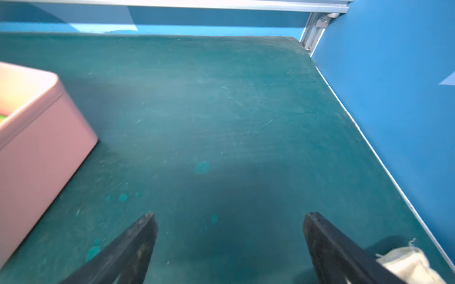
distance from fingertips to the pink tray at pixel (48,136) (cm)	18.3
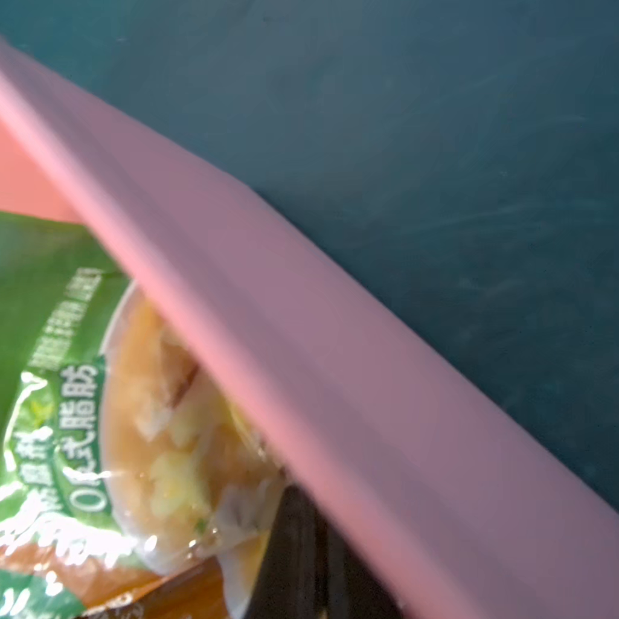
distance from fingertips to the green packet (cm)	6.0
